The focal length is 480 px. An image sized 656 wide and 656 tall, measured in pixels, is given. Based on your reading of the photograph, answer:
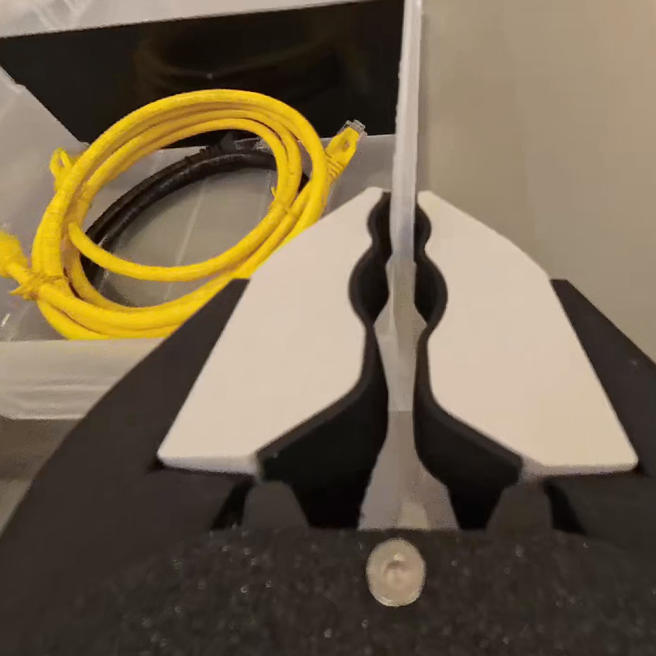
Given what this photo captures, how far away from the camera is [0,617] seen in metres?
0.061

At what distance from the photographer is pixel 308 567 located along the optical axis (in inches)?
2.20

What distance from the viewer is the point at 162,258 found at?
0.245 metres

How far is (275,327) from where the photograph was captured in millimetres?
86

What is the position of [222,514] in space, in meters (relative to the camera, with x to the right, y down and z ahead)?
(-0.011, 0.021, 0.066)

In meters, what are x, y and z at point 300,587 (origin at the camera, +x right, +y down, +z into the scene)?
(-0.002, 0.024, 0.055)

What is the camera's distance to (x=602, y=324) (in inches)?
3.12

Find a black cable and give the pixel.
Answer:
[165,180]

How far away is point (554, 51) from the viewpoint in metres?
0.242

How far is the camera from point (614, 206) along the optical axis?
0.195 meters

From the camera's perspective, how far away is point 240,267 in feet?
0.645
